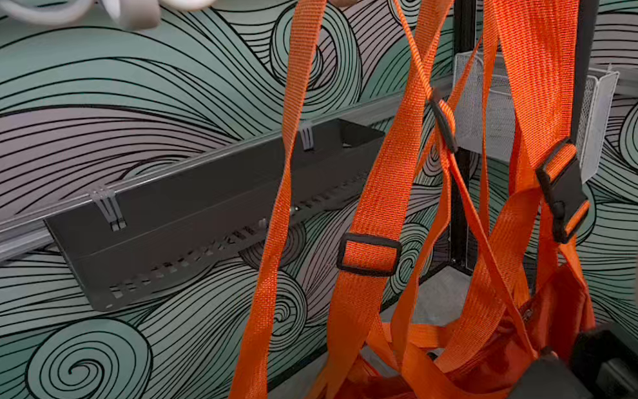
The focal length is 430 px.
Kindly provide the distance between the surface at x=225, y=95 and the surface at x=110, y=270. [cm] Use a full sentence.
A straight line from the surface at x=225, y=95 to the surface at x=110, y=270 would be 28.9 cm long.
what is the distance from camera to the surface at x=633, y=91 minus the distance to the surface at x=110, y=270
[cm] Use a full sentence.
Relative to the camera, the surface at x=633, y=91 is deeper than the surface at x=110, y=270 by 16.8 cm.
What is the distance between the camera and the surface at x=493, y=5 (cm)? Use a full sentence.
From where the picture was taken, the surface at x=493, y=5 is about 28.3 cm away.
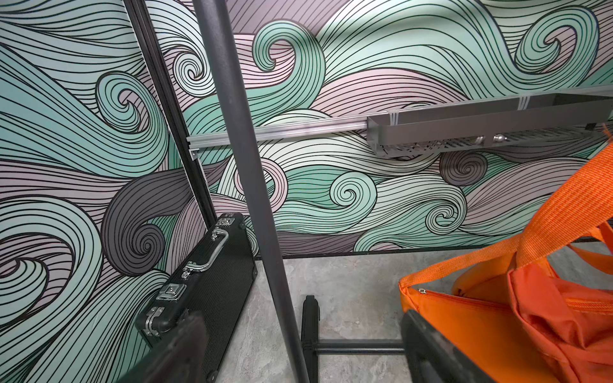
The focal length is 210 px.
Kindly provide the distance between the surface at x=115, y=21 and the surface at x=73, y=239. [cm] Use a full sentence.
A straight line from the surface at x=115, y=21 to the surface at x=73, y=239 would be 40.2 cm long.
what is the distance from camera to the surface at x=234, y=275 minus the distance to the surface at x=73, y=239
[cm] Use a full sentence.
Relative to the camera, the surface at x=234, y=275 is deeper than the surface at x=73, y=239 by 18.1 cm.
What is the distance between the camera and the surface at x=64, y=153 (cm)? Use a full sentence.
From where the picture was taken, the surface at x=64, y=153 is about 32.7 cm away.
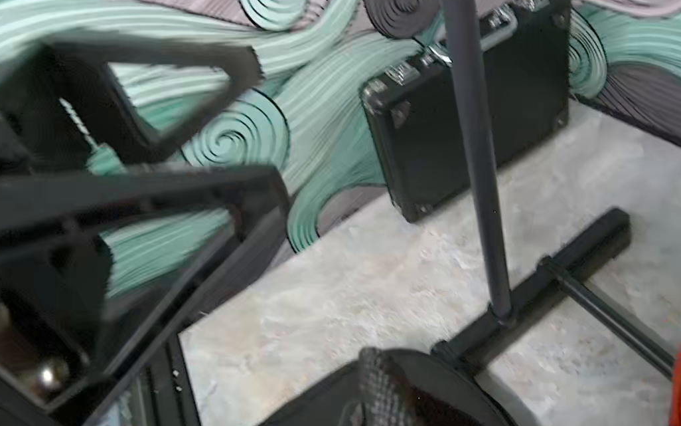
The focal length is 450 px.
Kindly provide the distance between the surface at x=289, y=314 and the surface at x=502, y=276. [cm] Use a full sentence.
A straight line from the surface at x=289, y=314 to the surface at x=502, y=276 would be 29.8 cm long.
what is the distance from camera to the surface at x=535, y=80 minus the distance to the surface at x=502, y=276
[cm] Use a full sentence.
Relative to the camera, the surface at x=535, y=80 is deeper than the surface at x=502, y=276 by 15.2 cm.
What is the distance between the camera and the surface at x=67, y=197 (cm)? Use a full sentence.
From where the picture was taken, the surface at x=67, y=197 is about 9.9 cm away.
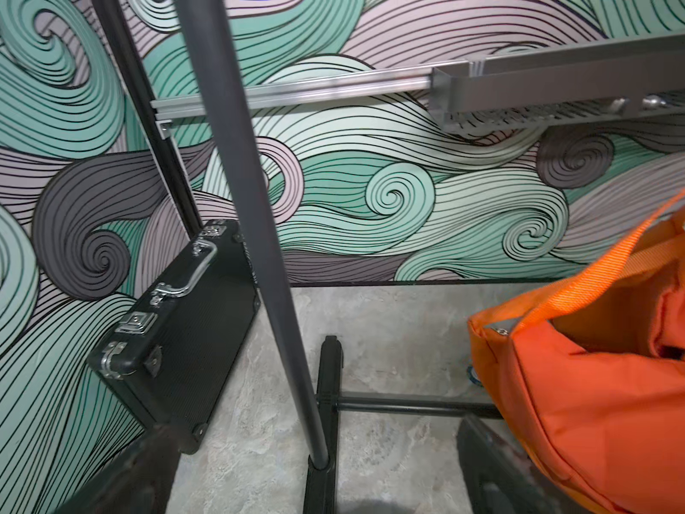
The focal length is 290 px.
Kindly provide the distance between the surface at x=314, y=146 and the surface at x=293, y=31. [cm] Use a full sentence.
A straight line from the surface at x=314, y=146 to the surface at x=293, y=31 would be 16.8 cm long.
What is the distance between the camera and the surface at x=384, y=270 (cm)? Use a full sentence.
From where the picture was taken, the surface at x=384, y=270 is about 70.4 cm away.
